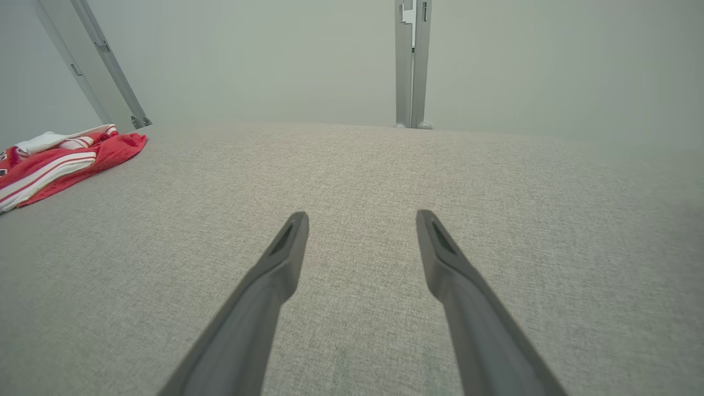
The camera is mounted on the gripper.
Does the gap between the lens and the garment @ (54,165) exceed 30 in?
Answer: No
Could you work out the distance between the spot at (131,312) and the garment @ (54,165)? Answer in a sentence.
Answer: The distance is about 12.4 in.
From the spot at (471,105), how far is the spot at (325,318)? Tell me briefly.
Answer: Straight line: 24.9 in.
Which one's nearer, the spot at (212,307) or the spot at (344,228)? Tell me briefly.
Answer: Looks like the spot at (212,307).
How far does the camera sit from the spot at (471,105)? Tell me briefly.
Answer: Around 25.3 in.
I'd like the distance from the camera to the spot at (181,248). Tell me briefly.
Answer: Somewhere near 9.2 in.
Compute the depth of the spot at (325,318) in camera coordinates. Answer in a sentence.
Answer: I'd say 6.8 in.
